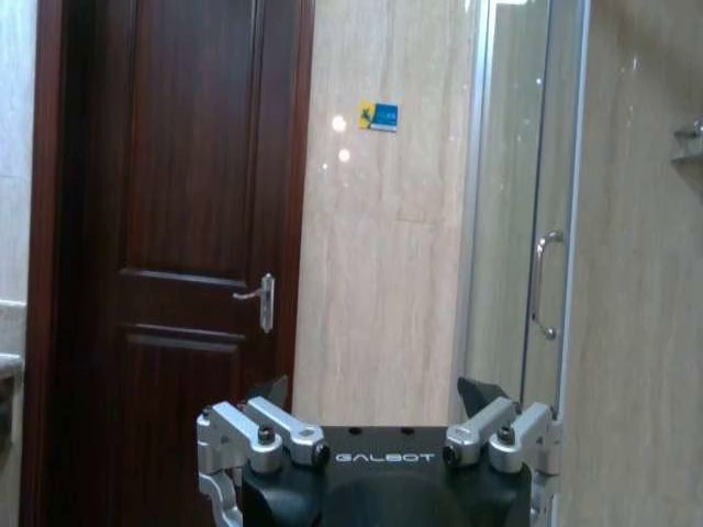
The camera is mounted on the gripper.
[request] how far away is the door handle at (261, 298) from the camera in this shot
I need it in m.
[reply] roughly 1.177 m
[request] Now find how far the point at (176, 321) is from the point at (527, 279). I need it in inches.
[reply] roughly 42.0 in
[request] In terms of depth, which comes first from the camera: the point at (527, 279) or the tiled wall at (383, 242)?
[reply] the point at (527, 279)
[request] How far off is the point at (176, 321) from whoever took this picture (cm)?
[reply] roughly 117.9 cm
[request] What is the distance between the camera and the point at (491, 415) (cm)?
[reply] roughly 14.6 cm
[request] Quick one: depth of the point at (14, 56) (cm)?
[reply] roughly 106.9 cm
